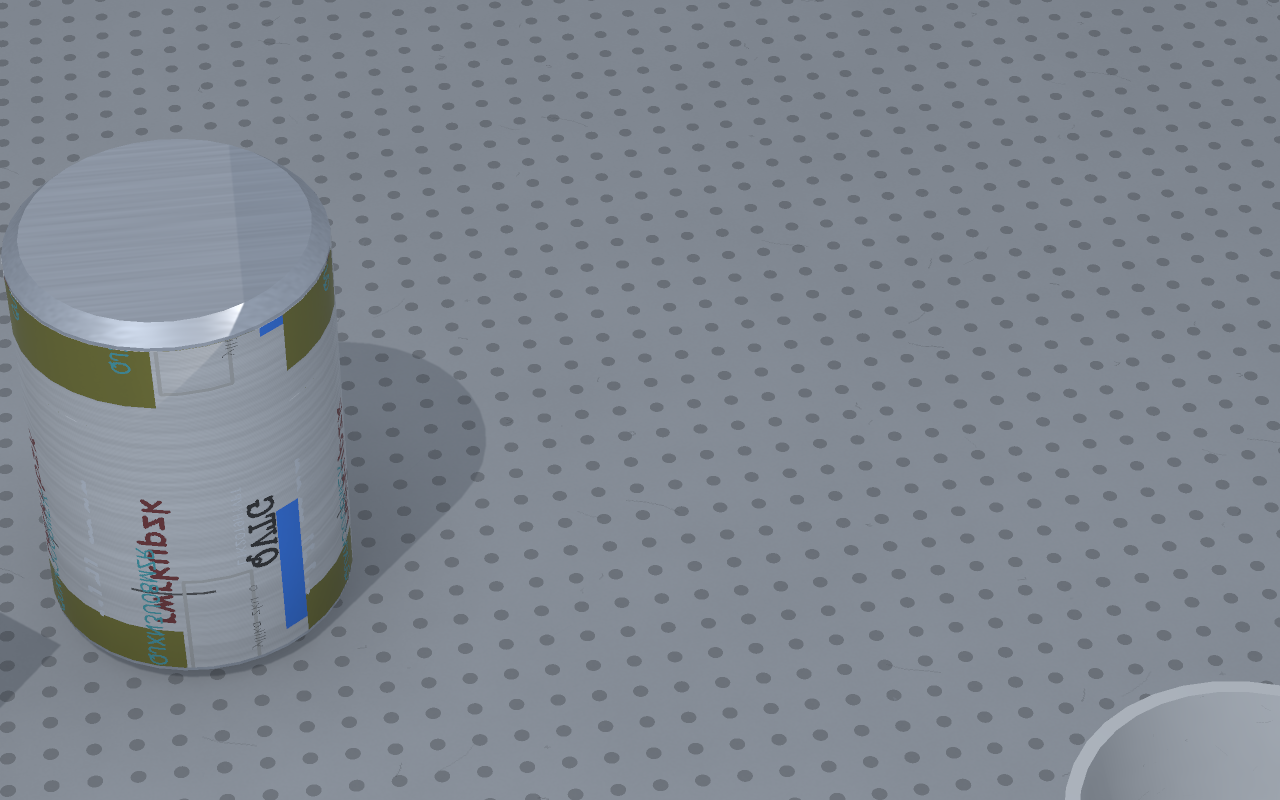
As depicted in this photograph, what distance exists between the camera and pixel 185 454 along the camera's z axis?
698 mm

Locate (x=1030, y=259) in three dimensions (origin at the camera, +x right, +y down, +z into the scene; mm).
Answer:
(109, -39, 871)

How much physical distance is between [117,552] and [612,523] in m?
0.133

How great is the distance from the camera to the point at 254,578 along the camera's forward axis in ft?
2.394

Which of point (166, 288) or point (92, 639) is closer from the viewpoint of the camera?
point (166, 288)

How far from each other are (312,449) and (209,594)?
1.69 inches

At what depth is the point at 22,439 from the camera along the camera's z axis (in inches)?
31.89

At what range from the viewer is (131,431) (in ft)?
2.274

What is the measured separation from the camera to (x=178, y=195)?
710 millimetres

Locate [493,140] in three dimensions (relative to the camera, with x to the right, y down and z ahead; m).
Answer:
(-0.043, -0.076, 0.908)

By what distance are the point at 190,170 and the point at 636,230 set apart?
19.1 centimetres

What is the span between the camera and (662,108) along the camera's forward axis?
92.1 cm

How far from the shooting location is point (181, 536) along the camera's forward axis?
2.344 feet

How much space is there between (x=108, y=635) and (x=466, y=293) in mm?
162

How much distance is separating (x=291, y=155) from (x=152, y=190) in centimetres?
19.2

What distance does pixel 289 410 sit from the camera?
70.5 centimetres

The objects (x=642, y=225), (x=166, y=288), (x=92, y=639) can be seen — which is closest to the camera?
(x=166, y=288)

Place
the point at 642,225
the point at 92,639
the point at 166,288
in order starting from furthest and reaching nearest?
1. the point at 642,225
2. the point at 92,639
3. the point at 166,288

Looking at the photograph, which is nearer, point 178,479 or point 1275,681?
point 178,479

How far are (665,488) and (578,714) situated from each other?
8.1 centimetres

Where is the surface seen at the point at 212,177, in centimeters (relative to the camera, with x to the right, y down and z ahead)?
(-9.8, -5.1, 71.5)

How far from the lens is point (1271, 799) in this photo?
65.3 centimetres
